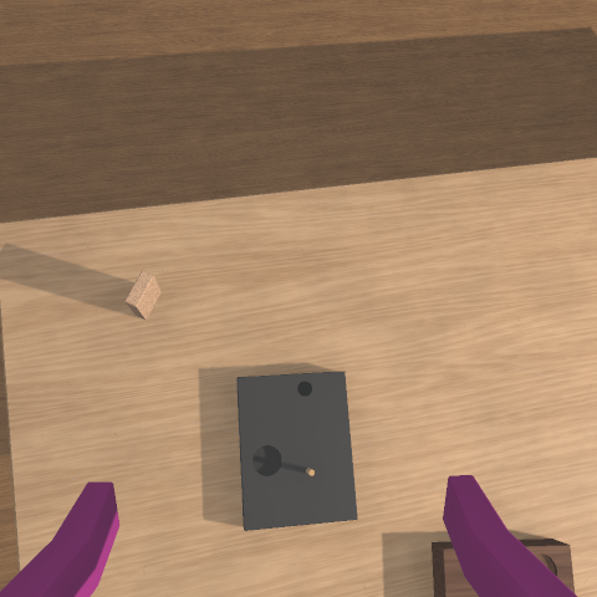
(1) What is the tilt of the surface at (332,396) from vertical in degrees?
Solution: 90°
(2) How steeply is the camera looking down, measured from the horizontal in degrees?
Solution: 75°
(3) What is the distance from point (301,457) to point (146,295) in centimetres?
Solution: 20.4 centimetres
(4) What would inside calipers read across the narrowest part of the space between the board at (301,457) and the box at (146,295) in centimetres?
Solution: 10.4 centimetres
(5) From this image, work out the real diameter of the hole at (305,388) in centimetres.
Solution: 1.4 centimetres
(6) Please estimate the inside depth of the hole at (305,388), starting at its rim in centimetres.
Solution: 1.0 centimetres
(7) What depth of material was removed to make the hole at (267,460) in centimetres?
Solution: 0.8 centimetres
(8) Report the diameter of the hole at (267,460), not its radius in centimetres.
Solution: 2.7 centimetres
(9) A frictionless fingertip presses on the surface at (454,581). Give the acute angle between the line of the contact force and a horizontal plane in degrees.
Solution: 90°
